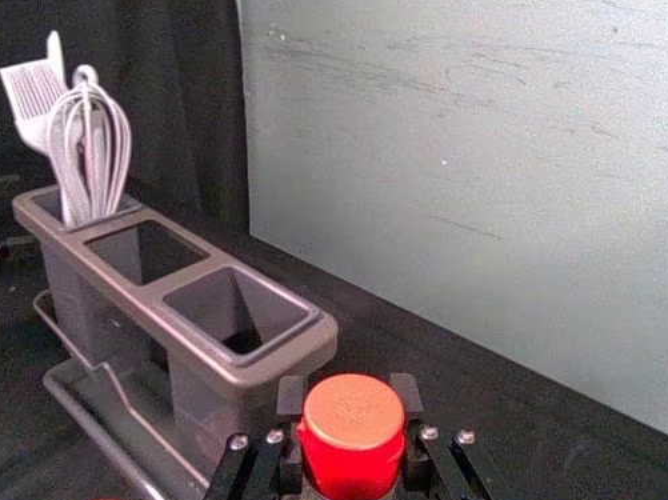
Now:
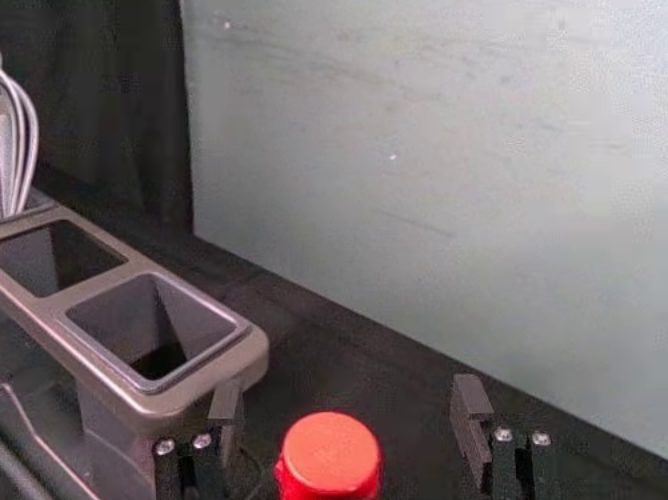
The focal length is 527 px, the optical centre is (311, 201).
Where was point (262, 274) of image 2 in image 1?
[318, 273]
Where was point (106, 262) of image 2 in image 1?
[188, 257]
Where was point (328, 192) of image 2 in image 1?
[380, 197]
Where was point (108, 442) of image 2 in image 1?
[196, 412]
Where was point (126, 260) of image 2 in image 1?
[208, 255]
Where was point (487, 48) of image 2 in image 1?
[538, 55]
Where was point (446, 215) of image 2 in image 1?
[497, 219]
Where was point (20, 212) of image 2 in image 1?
[114, 213]
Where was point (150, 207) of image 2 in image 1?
[208, 210]
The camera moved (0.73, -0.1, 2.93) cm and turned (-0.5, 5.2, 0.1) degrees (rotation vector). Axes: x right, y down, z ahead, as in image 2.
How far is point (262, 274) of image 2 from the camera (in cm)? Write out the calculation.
In image 1: (318, 273)
Lens distortion: small
With the camera's turn undone = (318, 273) rotated by (0.5, -5.2, -0.1) degrees = (270, 269)
Shift in x = 270 - 262 = 8 px, too small to triangulate
Depth ≈ 53.3 cm
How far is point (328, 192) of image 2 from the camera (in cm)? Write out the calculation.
In image 1: (380, 197)
Lens distortion: small
With the camera's turn undone = (380, 197) rotated by (0.5, -5.2, -0.1) degrees = (332, 192)
Shift in x = 332 - 328 = 4 px, too small to triangulate
Depth ≈ 85.5 cm
